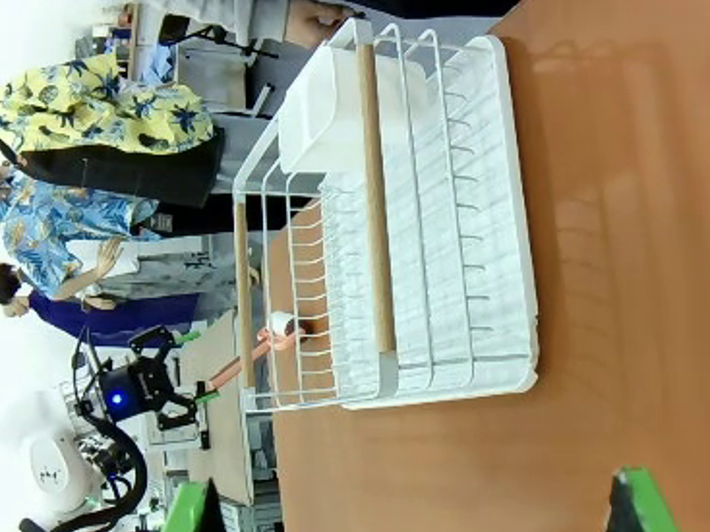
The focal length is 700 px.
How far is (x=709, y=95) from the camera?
403 millimetres

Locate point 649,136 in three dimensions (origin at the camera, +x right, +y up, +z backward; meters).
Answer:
(0.204, 0.094, -0.457)

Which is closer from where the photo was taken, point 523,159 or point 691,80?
point 691,80

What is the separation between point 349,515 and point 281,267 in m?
0.500

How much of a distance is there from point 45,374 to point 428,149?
296.6cm

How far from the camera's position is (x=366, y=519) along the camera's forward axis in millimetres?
933

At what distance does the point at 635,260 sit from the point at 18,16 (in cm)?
357.8

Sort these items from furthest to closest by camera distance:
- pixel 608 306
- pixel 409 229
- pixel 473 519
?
pixel 409 229 → pixel 473 519 → pixel 608 306

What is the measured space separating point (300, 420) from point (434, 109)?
27.90 inches

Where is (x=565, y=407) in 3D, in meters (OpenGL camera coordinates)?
(0.169, -0.113, -0.538)

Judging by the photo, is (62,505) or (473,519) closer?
(473,519)

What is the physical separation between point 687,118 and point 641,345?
6.33 inches

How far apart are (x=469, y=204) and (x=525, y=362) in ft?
0.557

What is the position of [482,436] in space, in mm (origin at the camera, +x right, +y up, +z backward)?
(123, -165, -656)

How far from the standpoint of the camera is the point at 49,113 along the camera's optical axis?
1690 millimetres

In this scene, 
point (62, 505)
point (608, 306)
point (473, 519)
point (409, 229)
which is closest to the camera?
point (608, 306)

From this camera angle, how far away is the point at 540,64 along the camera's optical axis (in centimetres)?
57.6

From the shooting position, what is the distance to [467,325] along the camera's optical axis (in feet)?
1.998

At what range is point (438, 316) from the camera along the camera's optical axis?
69.9 centimetres

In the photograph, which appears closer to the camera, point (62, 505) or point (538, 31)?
point (538, 31)

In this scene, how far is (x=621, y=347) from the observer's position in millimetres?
478

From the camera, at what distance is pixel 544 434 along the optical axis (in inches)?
22.11

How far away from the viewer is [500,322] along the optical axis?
0.600m
